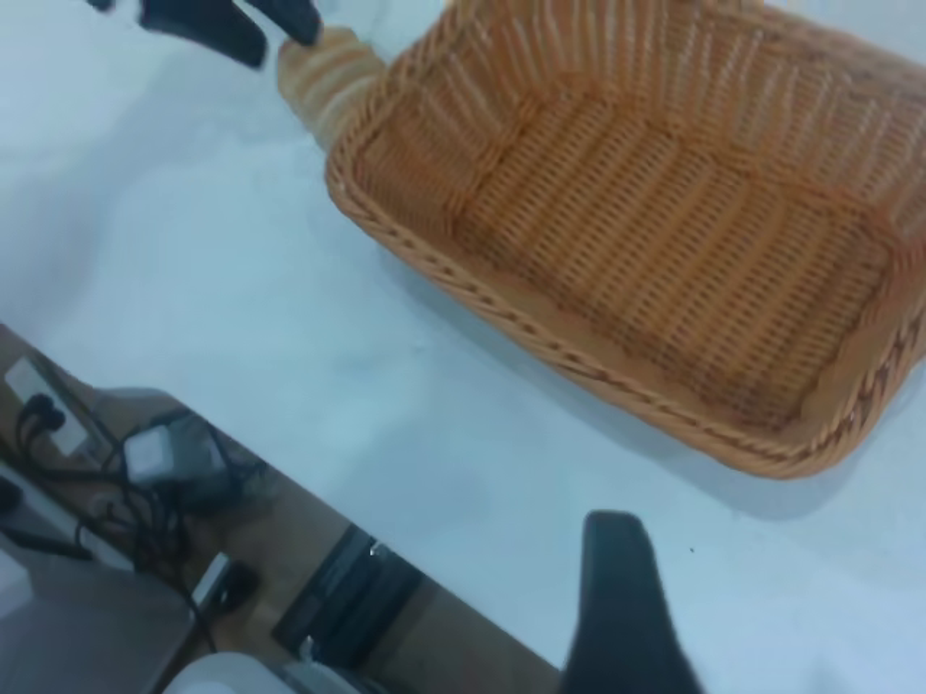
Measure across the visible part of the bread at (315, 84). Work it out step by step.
Actual size: about 6.3 cm
Edges: (295, 113), (352, 32)
Size in the image = sqrt((352 - 295)^2 + (113 - 32)^2) = 99 px
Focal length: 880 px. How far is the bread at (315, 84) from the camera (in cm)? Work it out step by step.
Depth = focal length * actual size / size in the image = 880 * 6.3 / 99 = 56.0 cm
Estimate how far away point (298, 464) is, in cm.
50.6
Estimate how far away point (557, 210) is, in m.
0.503
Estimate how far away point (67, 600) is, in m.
1.117
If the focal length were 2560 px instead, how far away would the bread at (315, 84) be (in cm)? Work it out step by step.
Depth = focal length * actual size / size in the image = 2560 * 6.3 / 99 = 162.9 cm
